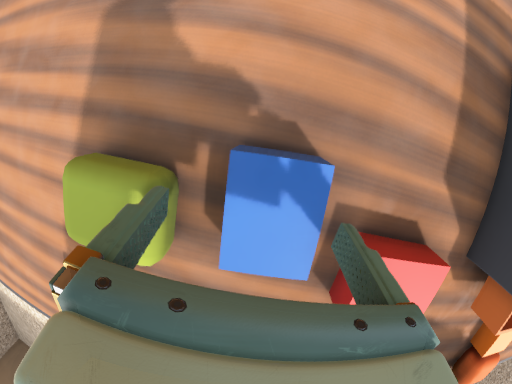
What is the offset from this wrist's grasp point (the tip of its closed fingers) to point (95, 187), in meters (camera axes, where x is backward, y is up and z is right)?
(0.005, 0.021, -0.113)

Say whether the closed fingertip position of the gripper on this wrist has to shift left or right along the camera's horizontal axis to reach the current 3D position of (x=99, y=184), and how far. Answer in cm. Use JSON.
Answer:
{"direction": "left", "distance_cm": 10.9}

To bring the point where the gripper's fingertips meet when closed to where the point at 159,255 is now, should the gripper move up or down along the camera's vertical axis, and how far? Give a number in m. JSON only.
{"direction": "down", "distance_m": 0.031}

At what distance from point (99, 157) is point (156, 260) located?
0.093m

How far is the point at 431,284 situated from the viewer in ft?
0.548

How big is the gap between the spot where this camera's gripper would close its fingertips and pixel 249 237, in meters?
0.016

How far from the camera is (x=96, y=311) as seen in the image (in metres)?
0.043

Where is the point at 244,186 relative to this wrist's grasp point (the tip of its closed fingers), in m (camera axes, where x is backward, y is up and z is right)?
(0.000, 0.021, -0.007)

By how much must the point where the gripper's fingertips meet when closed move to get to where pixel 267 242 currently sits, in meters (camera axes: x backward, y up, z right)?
(-0.010, -0.016, 0.008)

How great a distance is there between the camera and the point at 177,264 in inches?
8.78

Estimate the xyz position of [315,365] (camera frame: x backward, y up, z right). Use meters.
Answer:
(-0.045, -0.040, 0.014)

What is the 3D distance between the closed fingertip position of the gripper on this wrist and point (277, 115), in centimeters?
8.4

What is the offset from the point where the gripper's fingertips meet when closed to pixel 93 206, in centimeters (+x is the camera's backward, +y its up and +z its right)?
(0.1, 0.7, -11.8)

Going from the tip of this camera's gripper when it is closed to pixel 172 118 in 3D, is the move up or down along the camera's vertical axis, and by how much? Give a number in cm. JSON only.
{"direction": "up", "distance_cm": 7.8}

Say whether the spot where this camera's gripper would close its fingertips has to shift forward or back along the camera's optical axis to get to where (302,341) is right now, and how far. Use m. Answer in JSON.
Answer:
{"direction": "back", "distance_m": 0.101}

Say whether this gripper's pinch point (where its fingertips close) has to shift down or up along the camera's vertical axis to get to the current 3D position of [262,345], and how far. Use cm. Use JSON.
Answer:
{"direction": "down", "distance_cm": 1.8}

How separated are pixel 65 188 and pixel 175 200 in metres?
0.092

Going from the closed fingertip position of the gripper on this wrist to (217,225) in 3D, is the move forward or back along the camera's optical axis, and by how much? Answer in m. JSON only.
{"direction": "forward", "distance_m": 0.057}

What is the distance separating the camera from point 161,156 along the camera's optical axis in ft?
0.641

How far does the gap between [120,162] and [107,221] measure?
0.149ft
